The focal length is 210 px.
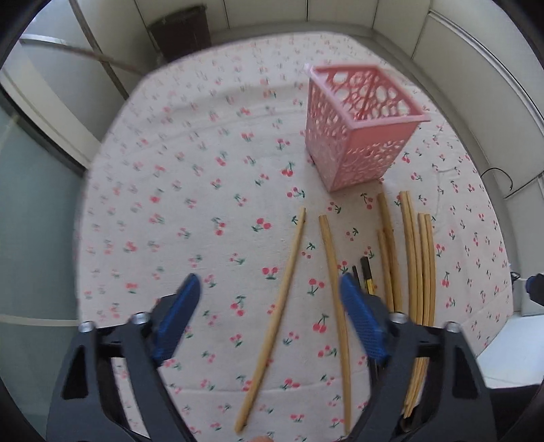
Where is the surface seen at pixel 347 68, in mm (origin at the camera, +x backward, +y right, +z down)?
(-133, 64, -130)

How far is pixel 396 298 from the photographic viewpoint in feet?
0.544

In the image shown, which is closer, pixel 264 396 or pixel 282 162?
pixel 264 396

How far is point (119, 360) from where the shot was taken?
157 millimetres

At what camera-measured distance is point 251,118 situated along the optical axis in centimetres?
24.1

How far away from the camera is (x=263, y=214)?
0.202 m

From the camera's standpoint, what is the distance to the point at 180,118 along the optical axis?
252mm

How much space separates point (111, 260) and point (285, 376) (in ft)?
0.753

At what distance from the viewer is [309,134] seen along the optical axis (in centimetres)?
19.3

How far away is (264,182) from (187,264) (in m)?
0.113

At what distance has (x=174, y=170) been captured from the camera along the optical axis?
225mm

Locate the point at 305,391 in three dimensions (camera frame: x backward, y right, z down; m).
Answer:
(-0.147, 0.031, 0.157)

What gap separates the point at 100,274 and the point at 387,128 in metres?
0.323

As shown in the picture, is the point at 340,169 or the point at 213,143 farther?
the point at 213,143

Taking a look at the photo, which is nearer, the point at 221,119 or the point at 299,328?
the point at 299,328

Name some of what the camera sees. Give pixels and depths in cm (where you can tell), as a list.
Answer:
- dark bin [180, 27]
- pink perforated basket [360, 129]: 11.0 cm
- cherry-print tablecloth [190, 190]: 21.5 cm

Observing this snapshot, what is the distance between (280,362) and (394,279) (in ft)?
0.432

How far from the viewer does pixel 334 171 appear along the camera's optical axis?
0.170 m
